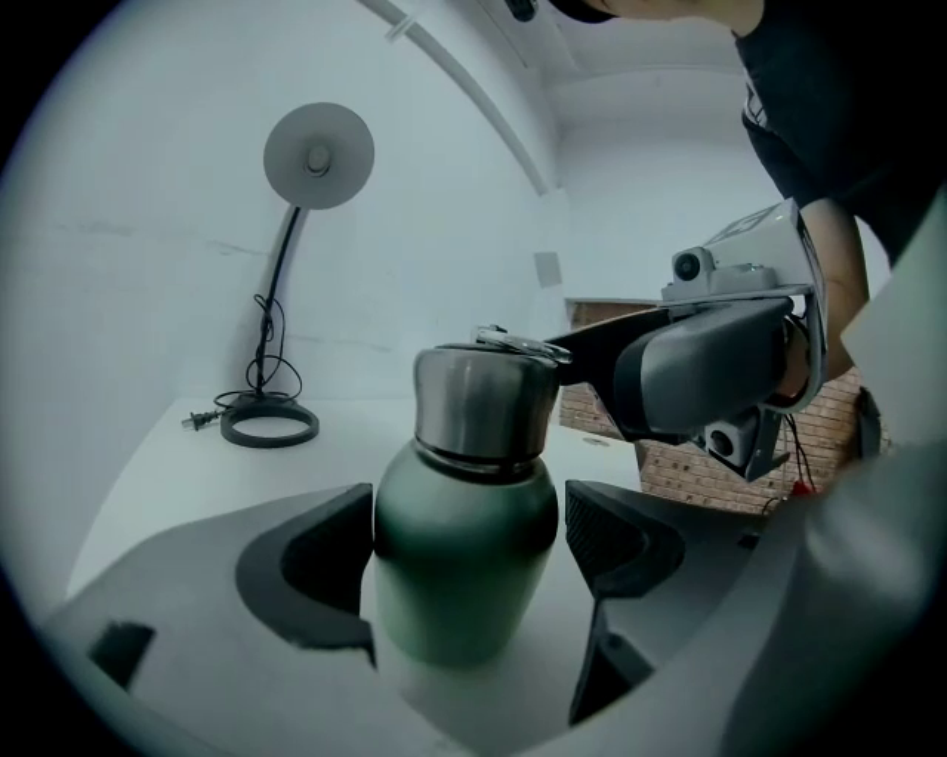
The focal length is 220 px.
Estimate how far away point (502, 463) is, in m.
0.081
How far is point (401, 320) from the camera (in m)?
0.623
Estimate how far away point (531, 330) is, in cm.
137.8
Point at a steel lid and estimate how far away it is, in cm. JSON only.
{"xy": [481, 395], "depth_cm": 7.7}
